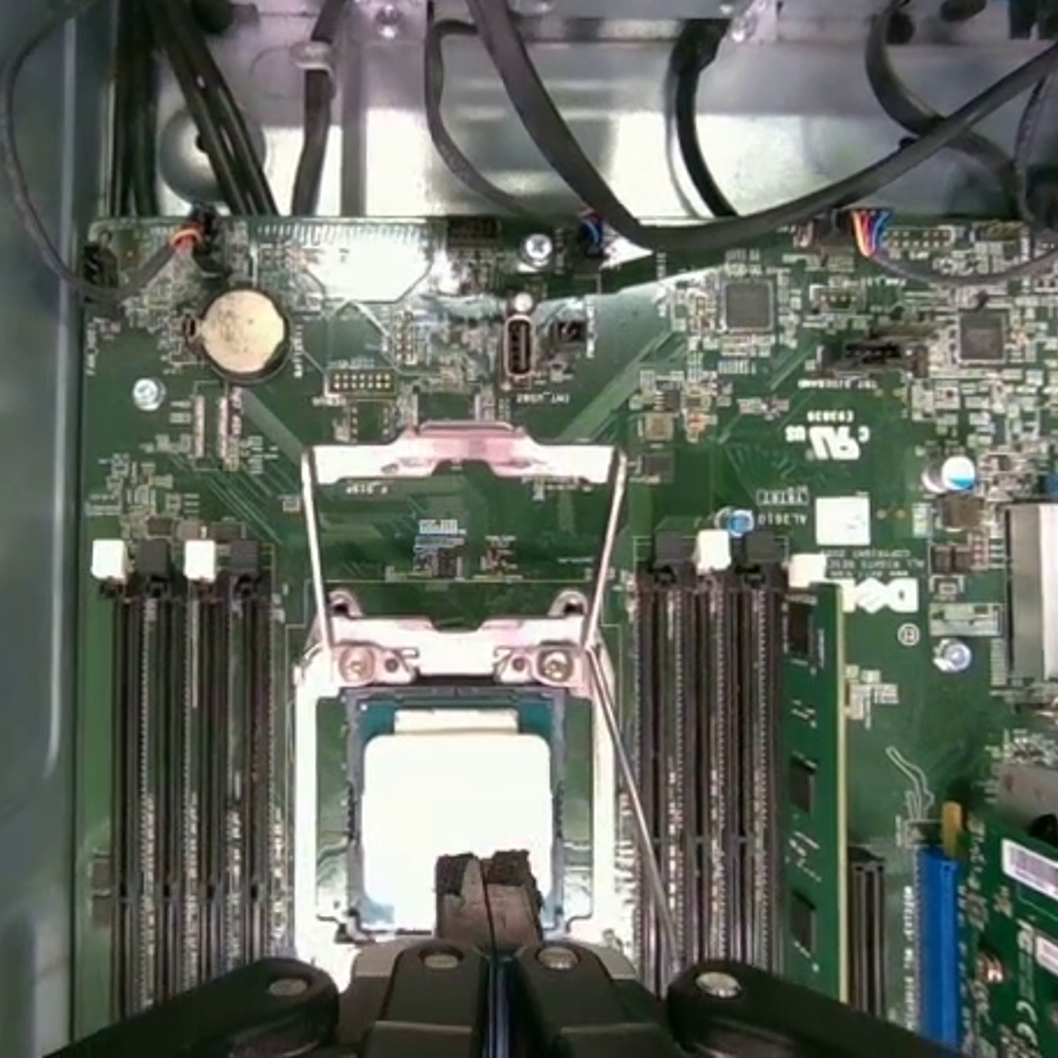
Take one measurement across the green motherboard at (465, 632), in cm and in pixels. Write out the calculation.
Actual size ≈ 22.8 cm
Edge pixels: (82, 627), (1024, 640)
Size in the image = √((1024 - 82)² + (640 - 627)²) = 942 px
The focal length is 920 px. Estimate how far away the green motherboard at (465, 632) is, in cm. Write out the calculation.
Distance from the camera = focal length · actual size / size in the image = 920 · 22.8 / 942 = 22.3 cm
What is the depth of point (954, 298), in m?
0.227
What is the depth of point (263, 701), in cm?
21.9
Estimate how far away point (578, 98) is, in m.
0.242
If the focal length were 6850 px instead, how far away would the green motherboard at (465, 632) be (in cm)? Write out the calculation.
Distance from the camera = focal length · actual size / size in the image = 6850 · 22.8 / 942 = 165.8 cm
